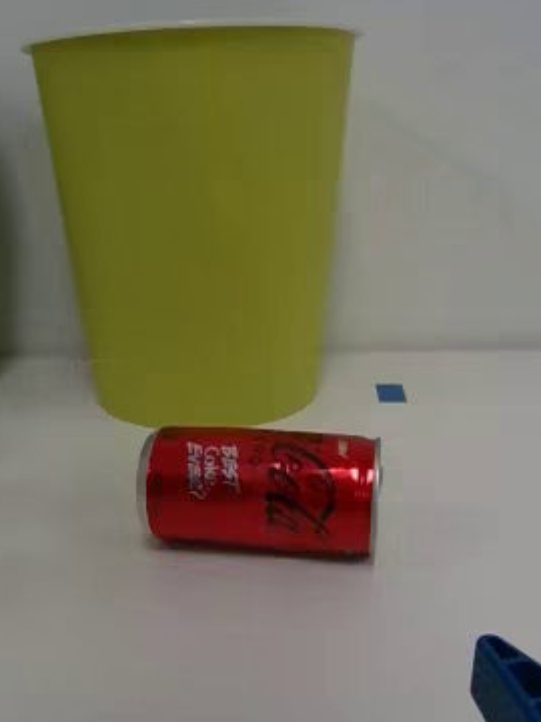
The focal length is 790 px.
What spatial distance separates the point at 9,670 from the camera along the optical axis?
0.896ft

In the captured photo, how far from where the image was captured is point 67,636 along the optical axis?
11.56 inches

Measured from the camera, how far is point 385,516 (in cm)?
39.1

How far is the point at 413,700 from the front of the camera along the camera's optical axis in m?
0.263

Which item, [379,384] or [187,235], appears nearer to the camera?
[187,235]

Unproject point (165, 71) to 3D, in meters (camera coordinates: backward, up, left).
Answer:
(-0.419, 0.149, 0.055)

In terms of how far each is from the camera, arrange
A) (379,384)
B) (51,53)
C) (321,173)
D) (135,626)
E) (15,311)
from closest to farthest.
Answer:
(135,626) < (51,53) < (321,173) < (379,384) < (15,311)

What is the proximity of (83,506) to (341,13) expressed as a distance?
1.333 ft

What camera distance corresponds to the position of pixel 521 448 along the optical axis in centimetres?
47.4

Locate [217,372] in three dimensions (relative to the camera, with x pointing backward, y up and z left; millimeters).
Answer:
(-493, -8, 34)

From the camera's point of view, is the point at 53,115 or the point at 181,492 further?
the point at 53,115

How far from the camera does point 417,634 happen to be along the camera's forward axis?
0.299 m

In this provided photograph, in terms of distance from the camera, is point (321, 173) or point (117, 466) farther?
point (321, 173)

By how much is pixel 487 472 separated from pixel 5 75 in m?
0.454

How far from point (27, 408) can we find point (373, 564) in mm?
301

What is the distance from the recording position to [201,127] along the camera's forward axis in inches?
17.07

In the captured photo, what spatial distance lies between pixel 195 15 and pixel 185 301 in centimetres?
24.6

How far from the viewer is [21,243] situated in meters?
0.642

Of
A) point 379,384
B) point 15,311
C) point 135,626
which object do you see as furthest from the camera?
point 15,311

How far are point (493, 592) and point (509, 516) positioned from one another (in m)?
0.072

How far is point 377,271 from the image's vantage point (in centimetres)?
65.6

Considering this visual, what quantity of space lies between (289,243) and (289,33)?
11.4cm

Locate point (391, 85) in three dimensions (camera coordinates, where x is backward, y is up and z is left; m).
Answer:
(-0.611, 0.202, -0.088)
